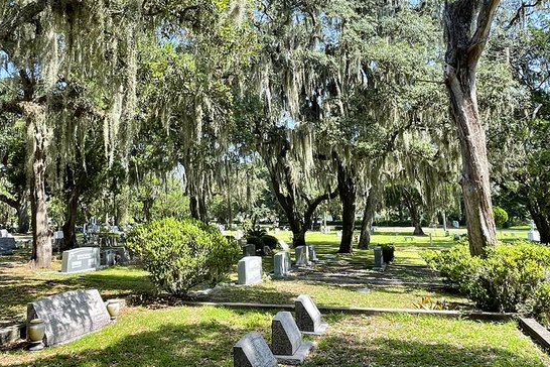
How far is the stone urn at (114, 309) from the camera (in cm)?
747.3
